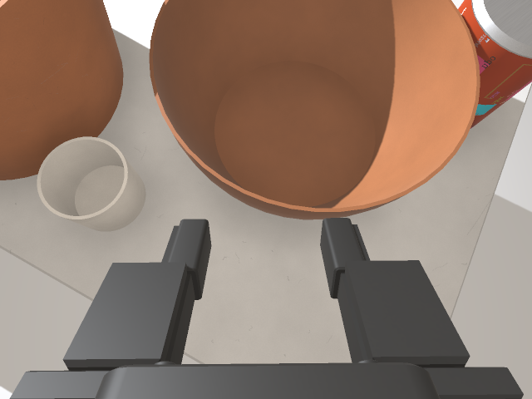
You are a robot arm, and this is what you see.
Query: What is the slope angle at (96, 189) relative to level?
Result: About 0 deg
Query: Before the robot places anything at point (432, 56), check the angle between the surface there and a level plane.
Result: About 79 deg
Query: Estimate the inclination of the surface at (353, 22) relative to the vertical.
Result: About 17 deg
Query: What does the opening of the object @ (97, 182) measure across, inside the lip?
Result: About 0.06 m
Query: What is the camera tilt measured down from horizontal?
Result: About 74 deg
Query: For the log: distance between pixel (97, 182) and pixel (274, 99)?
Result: About 0.17 m
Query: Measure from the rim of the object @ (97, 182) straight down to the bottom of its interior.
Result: About 0.05 m
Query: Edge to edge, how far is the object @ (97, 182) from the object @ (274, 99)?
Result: About 0.04 m
